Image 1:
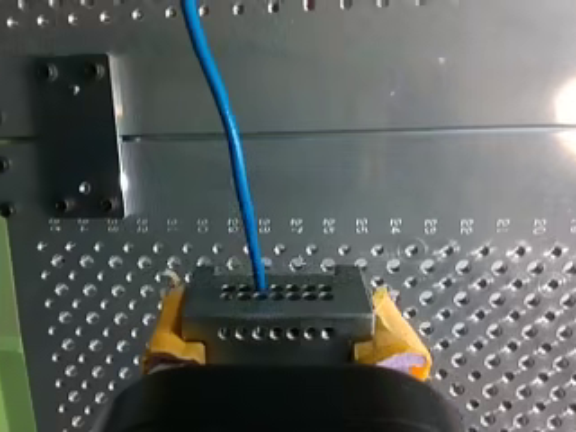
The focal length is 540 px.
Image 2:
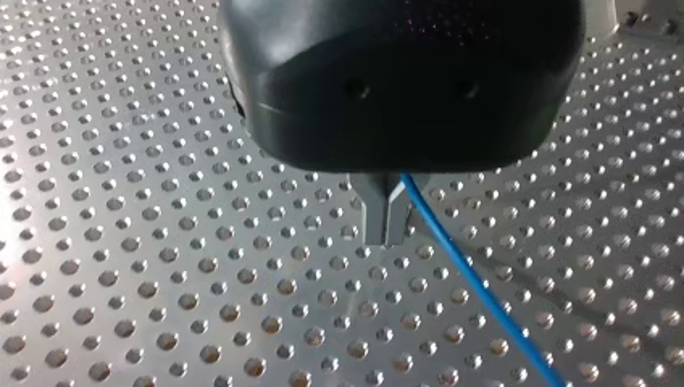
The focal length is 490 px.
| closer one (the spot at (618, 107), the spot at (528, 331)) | spot at (528, 331) |
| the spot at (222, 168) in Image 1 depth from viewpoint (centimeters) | 33.1 |
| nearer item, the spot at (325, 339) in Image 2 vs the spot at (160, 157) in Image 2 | spot at (325, 339) in Image 2 |
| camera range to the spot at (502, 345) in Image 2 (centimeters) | 22.2 |
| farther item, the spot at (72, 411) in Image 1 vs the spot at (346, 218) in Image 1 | spot at (72, 411) in Image 1 |
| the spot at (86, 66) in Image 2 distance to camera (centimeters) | 31.9 |
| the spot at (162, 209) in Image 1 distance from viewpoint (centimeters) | 34.1 |
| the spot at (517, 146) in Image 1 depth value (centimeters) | 31.0 |
